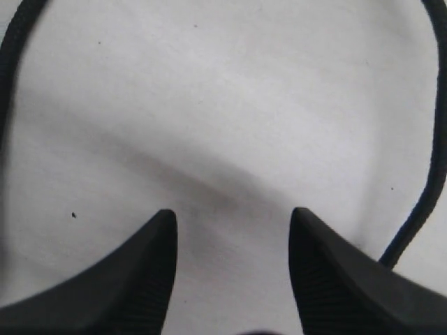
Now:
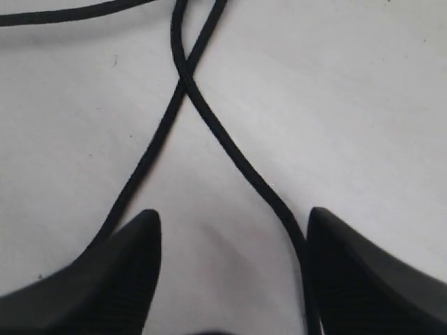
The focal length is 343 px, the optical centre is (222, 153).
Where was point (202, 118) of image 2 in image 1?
out of view
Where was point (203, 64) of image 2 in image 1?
out of view
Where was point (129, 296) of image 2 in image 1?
on the gripper
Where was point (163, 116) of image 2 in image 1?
out of view
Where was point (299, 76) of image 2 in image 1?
out of view
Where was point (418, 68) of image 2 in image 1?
out of view
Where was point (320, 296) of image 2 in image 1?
on the gripper
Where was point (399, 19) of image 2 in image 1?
out of view
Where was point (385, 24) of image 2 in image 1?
out of view
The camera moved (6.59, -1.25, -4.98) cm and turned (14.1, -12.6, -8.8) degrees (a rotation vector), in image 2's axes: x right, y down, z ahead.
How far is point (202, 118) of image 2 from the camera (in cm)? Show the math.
In image 1: out of view, so can't triangulate
Depth ≈ 20.3 cm
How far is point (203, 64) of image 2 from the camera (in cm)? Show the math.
In image 1: out of view, so can't triangulate
Depth ≈ 20.7 cm
